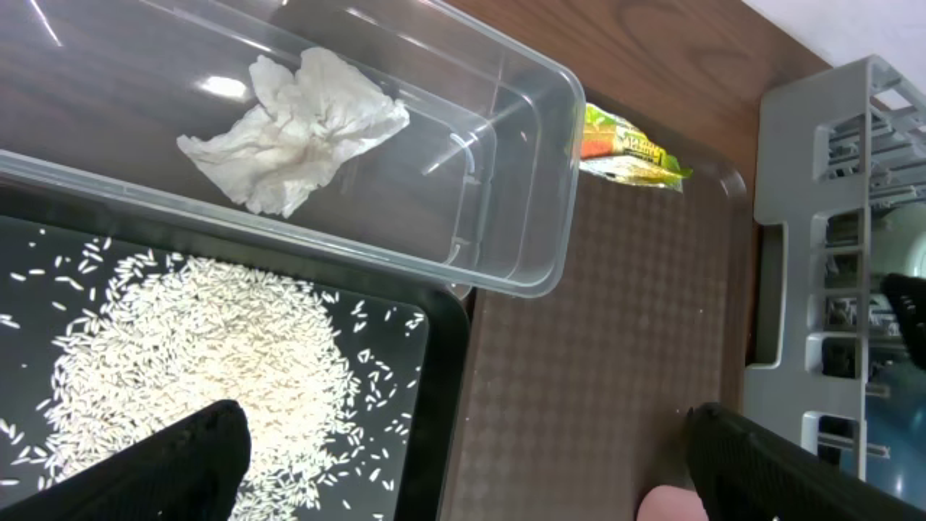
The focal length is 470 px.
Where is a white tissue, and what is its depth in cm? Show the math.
Pixel: (323, 116)
Edge pixels: (228, 195), (355, 68)
Size in pixels = sqrt((355 - 228)^2 + (195 - 68)^2) = 180 px
Real size ≈ 10.2 cm
Distance from the camera = focal length * real size / size in pixels = 470 * 10.2 / 180 = 26.6 cm
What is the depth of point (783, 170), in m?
0.484
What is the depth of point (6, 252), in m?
0.225
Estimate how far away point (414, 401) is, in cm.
31.2
